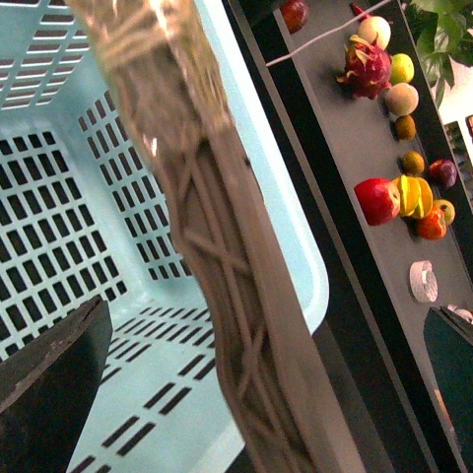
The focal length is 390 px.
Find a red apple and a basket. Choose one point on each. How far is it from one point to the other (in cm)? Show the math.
Red apple: pixel (378, 194), depth ≈ 77.2 cm
Basket: pixel (40, 211), depth ≈ 34.4 cm
Offset in the image plane ≈ 46.4 cm
Depth offset = 77.2 - 34.4 = 42.8 cm
Distance = √(offset in the image plane² + depth offset²) = √(46.4² + 42.8²) = 63.1 cm
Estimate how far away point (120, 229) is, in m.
0.390
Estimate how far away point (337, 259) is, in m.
0.607
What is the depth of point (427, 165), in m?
1.205
